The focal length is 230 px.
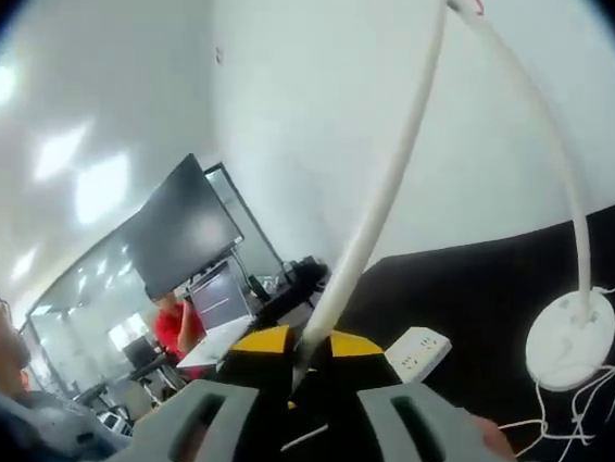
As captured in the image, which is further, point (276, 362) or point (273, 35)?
point (273, 35)

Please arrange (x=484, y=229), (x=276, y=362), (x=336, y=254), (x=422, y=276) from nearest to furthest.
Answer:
(x=276, y=362) → (x=484, y=229) → (x=422, y=276) → (x=336, y=254)

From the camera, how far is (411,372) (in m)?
0.268

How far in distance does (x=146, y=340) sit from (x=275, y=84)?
8.639ft

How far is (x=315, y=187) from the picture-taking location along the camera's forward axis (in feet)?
3.776

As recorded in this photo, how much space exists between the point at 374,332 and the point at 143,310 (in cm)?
322.0

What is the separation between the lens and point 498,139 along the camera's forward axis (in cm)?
33.7

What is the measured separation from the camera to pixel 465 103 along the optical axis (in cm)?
35.6

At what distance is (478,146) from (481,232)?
0.235 m

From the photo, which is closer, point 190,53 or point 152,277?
point 152,277

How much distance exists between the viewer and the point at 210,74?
4.890 feet

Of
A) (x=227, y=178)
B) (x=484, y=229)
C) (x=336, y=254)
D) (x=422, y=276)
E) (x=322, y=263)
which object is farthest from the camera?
(x=227, y=178)

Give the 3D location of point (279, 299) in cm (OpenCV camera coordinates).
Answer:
(-18.6, 46.2, 150.2)

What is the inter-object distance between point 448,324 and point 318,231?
3.640ft

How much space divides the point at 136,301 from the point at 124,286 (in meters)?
0.279

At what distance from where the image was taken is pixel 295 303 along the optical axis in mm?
1527

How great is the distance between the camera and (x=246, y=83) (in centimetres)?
110.7

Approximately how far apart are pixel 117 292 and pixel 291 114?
331.2 cm

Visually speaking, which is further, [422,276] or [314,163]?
[314,163]

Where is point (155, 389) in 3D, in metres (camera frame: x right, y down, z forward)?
(-1.684, 1.784, 1.690)

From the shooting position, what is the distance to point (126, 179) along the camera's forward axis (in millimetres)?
1862

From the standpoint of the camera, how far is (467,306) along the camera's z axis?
1.122 feet

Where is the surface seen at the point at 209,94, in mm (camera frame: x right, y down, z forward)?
(-907, -1255, 1712)
